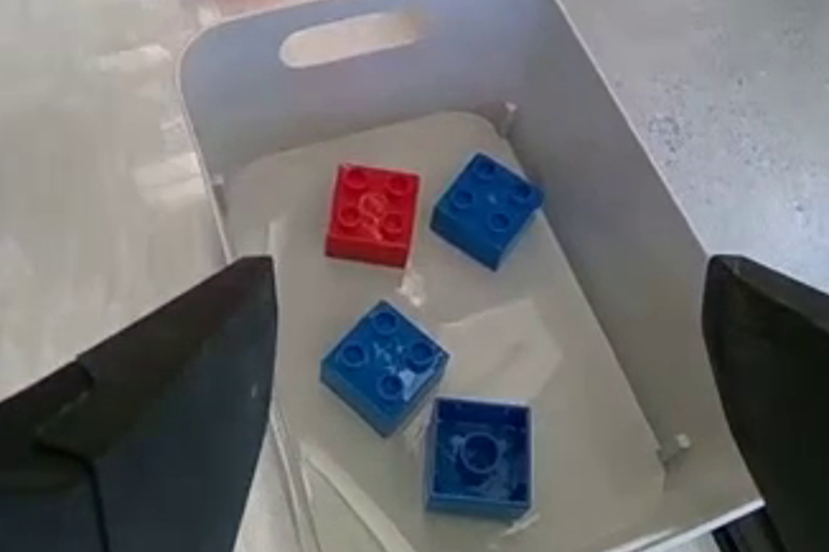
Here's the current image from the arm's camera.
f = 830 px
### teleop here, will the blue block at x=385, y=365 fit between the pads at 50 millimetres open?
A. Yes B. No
A

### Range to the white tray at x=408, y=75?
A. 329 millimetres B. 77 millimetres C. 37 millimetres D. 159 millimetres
A

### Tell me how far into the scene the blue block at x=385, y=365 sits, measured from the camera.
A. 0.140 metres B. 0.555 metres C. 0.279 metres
C

